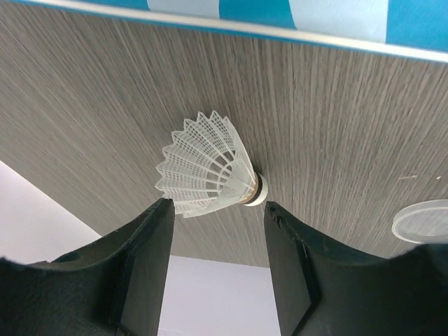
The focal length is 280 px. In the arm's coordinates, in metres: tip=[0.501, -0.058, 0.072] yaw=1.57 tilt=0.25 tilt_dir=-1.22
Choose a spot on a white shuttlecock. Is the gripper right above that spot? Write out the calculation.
White shuttlecock: pixel (208, 175)
Where the gripper would land: (235, 141)
Offset right in the image ≈ -0.014 m
Offset up in the image ≈ -0.021 m
Image right, in the arm's axes = (cos(yaw), sin(yaw)) = (cos(1.57), sin(1.57)) = (0.001, 1.000)
Image up, in the arm's axes = (-sin(yaw), cos(yaw)) = (-1.000, 0.001)
Move = offset right * image right + offset up * image up = -0.014 * (0.001, 1.000) + (-0.021) * (-1.000, 0.001) = (0.021, -0.014) m
Goal = tip + move = (0.501, -0.058) + (0.021, -0.014) = (0.522, -0.072) m
Distance to move = sqrt(0.021^2 + (-0.014)^2) = 0.025 m
Lined up (within 0.02 m)? 0.025 >= 0.02, so no
